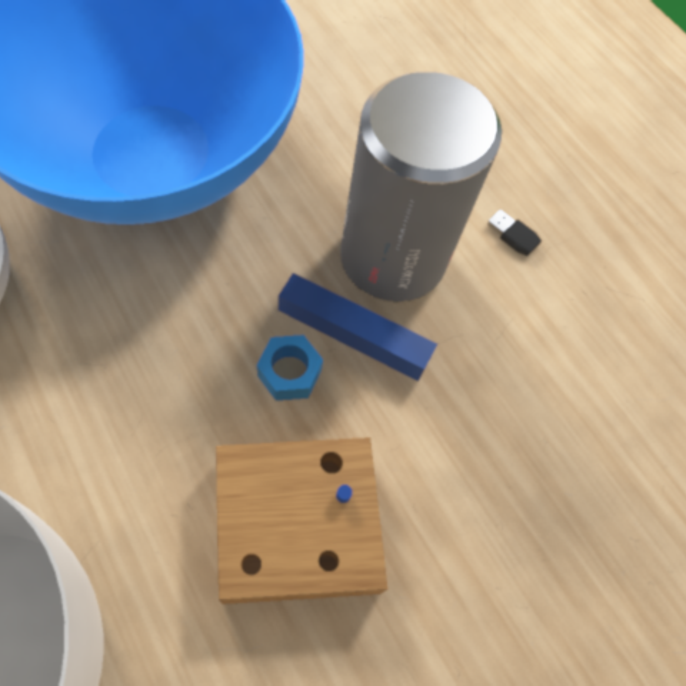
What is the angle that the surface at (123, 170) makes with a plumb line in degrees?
about 90 deg
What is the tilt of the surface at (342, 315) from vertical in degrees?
about 90 deg
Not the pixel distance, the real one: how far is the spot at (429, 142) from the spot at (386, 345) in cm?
about 11.7 cm
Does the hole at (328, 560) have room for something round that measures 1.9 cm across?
no
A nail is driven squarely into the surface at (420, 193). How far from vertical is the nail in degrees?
about 90 deg
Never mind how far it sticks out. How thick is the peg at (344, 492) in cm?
about 0.7 cm
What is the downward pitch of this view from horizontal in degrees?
about 65 deg
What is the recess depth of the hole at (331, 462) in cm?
about 2.0 cm
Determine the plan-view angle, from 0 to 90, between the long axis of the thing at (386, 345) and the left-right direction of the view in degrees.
about 27 deg
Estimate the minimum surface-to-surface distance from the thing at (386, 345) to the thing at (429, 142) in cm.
about 1.7 cm
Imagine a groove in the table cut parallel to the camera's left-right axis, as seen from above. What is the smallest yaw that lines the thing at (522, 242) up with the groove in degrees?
about 44 deg
